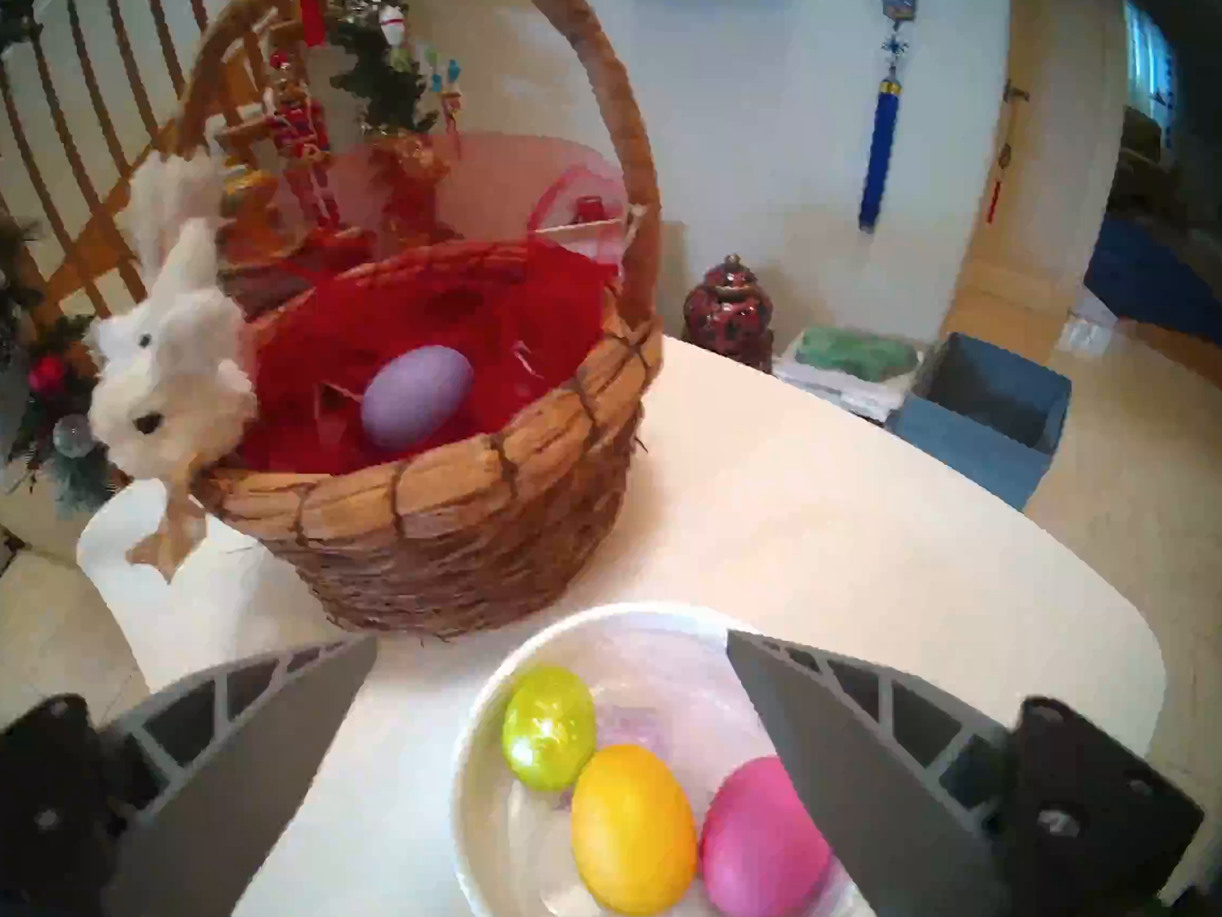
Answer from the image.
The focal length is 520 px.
Range to the pink egg at <755, 845> (metres)? Tell me briefly.
The pink egg at <755, 845> has a depth from the camera of 0.147 m.
Can I get the width of the green egg at <547, 726> (metres)? Tell me briefly.
Width-wise, the green egg at <547, 726> comes in at 0.034 m.
Before I go further, how long is the purple egg at <417, 394> (metres)? Tell me briefly.
Measured end to end, the purple egg at <417, 394> is approximately 0.053 m.
